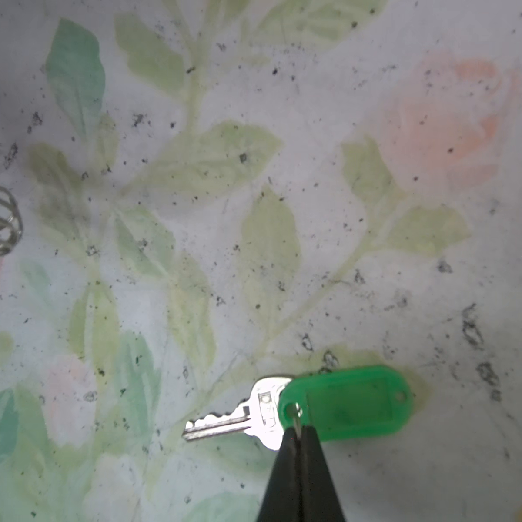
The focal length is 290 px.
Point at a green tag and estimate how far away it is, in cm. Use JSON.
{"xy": [352, 403], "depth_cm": 10.8}
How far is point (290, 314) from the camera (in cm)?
11.4
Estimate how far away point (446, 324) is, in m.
0.10
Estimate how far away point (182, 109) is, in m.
0.12
